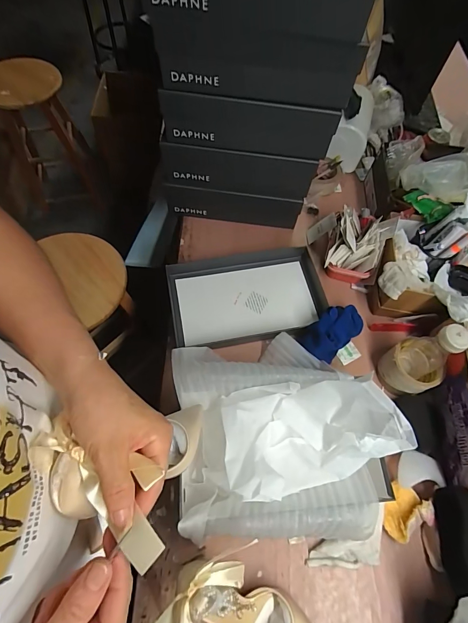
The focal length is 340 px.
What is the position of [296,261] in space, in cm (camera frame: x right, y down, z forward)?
(13.9, -11.1, 74.1)

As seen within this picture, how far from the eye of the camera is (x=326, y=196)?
2.746 feet

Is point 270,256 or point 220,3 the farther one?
point 270,256

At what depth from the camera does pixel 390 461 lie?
22.79 inches

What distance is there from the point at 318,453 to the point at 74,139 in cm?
148.9

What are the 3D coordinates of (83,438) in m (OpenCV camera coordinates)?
(-0.113, 0.095, 0.263)

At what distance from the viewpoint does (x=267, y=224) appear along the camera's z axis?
780 mm

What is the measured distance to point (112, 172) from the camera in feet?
4.669

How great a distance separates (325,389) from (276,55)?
51.0cm

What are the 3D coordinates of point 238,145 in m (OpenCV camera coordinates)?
(0.009, -0.306, 0.610)

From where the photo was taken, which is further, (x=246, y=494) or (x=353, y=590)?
(x=353, y=590)

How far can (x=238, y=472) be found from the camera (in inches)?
17.63

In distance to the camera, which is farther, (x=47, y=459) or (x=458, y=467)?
(x=458, y=467)

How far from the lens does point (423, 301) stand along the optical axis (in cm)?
61.9

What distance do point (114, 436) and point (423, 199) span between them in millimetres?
708

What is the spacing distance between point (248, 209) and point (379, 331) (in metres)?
0.380

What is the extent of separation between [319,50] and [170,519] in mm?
740

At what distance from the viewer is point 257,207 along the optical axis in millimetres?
729

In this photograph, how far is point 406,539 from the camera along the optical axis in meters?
0.508

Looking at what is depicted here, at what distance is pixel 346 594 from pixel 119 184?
148.9 centimetres

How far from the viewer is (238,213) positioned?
75.2 cm

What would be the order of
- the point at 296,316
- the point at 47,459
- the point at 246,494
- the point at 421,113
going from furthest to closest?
1. the point at 421,113
2. the point at 296,316
3. the point at 246,494
4. the point at 47,459

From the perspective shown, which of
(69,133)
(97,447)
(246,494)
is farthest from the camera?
(69,133)
